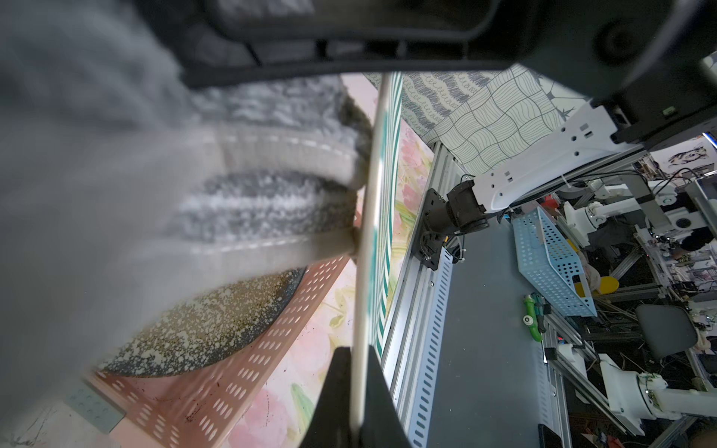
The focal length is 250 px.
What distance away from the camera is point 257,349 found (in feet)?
0.895

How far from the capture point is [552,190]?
364 millimetres

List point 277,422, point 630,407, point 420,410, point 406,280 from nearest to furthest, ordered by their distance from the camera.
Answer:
point 277,422, point 420,410, point 406,280, point 630,407

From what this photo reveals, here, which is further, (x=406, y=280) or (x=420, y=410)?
(x=406, y=280)

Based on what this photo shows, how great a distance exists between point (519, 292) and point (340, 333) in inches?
21.87

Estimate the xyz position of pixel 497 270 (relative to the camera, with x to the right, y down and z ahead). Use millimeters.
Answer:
(373, 127, 651)

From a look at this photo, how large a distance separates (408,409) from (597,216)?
1.198 meters

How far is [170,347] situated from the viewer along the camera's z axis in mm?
228

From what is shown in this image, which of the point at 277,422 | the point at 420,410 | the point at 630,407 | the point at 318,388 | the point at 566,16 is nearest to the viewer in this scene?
the point at 566,16

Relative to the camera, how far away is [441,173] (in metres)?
0.681

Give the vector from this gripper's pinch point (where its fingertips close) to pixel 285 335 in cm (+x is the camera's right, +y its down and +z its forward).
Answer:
(-6.9, 6.0, 15.9)

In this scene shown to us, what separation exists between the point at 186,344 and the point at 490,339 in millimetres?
556

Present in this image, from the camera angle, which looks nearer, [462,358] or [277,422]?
[277,422]

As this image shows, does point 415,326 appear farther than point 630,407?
No

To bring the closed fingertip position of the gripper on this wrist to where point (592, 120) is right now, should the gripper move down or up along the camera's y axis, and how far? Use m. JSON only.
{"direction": "up", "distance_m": 0.160}

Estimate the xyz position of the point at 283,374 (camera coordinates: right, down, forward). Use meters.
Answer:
(-0.083, 0.173, 0.299)

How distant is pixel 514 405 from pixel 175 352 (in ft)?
1.985

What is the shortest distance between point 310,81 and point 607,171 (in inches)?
16.40

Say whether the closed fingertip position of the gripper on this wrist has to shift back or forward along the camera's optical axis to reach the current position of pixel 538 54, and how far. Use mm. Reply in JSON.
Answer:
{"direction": "back", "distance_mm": 41}

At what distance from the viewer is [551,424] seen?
54.7 cm

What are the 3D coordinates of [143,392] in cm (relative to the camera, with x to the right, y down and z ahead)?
(-19.0, 14.9, 22.9)

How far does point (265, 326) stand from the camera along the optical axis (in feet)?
0.971

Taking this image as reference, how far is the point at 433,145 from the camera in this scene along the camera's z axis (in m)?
0.767

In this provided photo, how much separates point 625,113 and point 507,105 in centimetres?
39.4

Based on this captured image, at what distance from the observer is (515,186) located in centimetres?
39.3

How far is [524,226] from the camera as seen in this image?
75.6 centimetres

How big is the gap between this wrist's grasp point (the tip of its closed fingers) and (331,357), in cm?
27.3
